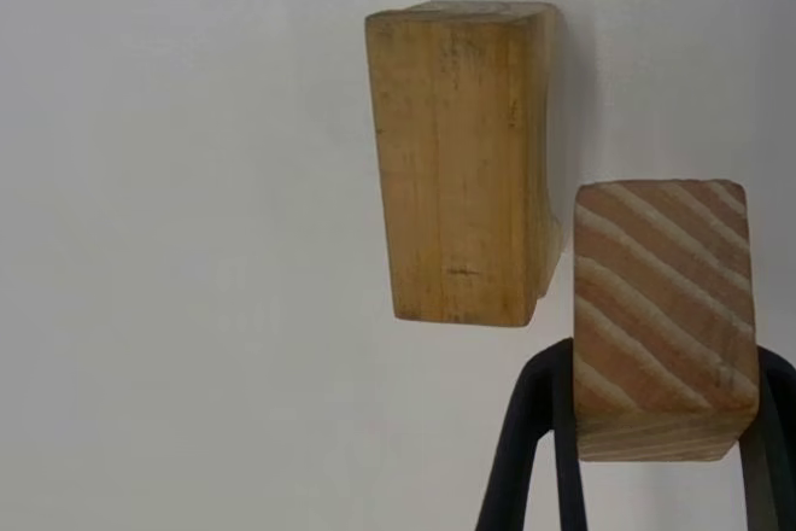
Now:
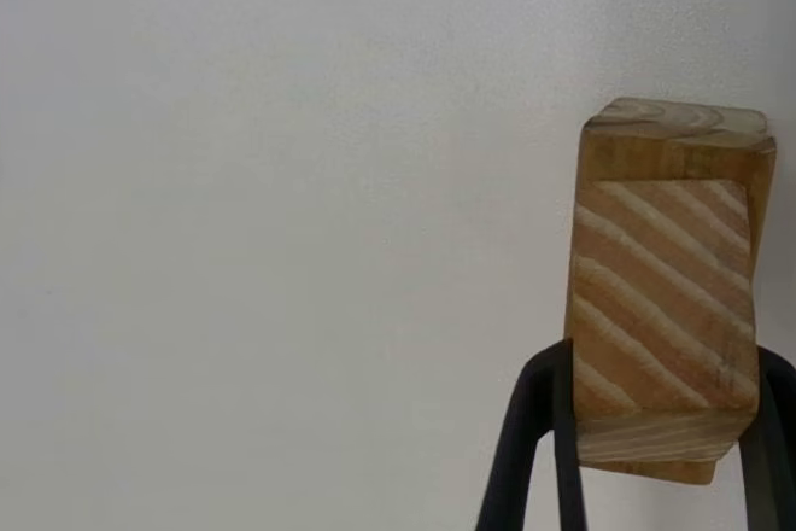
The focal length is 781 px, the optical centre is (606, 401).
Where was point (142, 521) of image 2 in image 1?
[75, 445]
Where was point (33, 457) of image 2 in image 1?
out of view
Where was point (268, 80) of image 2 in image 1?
[124, 12]
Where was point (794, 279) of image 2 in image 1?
[608, 155]
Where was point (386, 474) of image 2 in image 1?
[287, 375]
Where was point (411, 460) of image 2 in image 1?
[307, 358]
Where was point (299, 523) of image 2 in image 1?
[217, 430]
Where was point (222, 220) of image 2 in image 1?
[104, 148]
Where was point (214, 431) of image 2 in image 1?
[127, 350]
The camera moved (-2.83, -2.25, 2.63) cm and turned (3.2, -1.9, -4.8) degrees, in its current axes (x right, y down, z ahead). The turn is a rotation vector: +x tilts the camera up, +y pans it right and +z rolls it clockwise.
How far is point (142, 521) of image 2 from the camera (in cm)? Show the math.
Same point in image 1: (75, 445)
Lens distortion: small
With the camera's turn undone = (75, 445) rotated by (-3.2, 1.9, 4.8) degrees = (107, 445)
Parallax in y = 445 - 521 = -76 px
Pixels from centre = 445 - 401 = 44 px
Depth = (focal length * move down - pixels from centre * move ahead) / parallax = (781 * (-2.25) - 44 * 2.63) / (-76) = (-1757.25 - 115.72) / (-76) = -1872.97 / (-76) = 24.6 cm
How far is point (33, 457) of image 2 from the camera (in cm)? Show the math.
Same point in image 1: out of view, so can't triangulate
Depth by eye ~ 23.6 cm
